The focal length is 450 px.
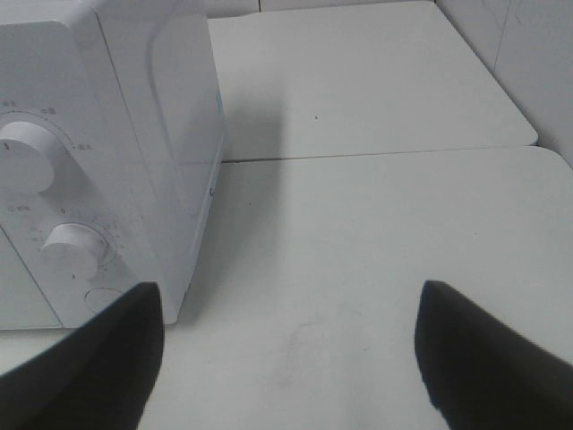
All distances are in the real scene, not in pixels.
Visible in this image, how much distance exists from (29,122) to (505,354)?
0.252 m

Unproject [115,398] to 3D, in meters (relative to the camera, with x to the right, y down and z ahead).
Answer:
(-0.034, 0.040, 0.090)

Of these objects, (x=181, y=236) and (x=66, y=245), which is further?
(x=181, y=236)

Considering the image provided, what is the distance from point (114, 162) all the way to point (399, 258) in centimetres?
27.1

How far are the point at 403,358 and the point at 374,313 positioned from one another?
45 millimetres

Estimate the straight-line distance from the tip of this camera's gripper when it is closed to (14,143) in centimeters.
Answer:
19.2

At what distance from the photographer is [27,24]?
0.212 m

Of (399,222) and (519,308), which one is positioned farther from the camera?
(399,222)

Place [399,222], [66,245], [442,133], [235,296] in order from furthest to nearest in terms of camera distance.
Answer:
[442,133] → [399,222] → [235,296] → [66,245]

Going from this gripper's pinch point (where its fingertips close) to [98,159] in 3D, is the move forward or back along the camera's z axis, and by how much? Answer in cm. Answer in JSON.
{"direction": "forward", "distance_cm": 13.9}

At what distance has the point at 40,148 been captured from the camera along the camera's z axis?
240 mm

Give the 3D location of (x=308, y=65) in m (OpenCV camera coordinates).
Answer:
(0.038, -0.229, 0.778)

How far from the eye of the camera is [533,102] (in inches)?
22.74

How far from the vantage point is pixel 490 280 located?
0.392m

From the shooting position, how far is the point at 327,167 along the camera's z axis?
0.540 metres

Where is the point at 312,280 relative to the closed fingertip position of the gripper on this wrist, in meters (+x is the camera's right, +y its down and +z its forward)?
(0.024, 0.044, 0.285)

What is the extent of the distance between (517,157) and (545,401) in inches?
20.61

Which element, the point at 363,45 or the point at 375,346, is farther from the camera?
the point at 363,45

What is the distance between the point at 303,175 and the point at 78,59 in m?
0.335

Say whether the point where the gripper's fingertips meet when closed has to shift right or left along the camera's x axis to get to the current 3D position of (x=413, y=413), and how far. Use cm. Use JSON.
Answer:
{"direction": "right", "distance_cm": 8.6}

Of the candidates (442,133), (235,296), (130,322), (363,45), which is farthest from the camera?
(363,45)

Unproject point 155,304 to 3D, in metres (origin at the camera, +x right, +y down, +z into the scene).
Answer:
(-0.032, 0.026, 0.111)

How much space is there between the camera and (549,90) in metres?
0.539

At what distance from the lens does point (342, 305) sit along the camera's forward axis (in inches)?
15.00

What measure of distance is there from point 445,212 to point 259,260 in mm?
199

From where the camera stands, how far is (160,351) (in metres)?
0.119

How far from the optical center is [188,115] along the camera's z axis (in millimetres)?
406
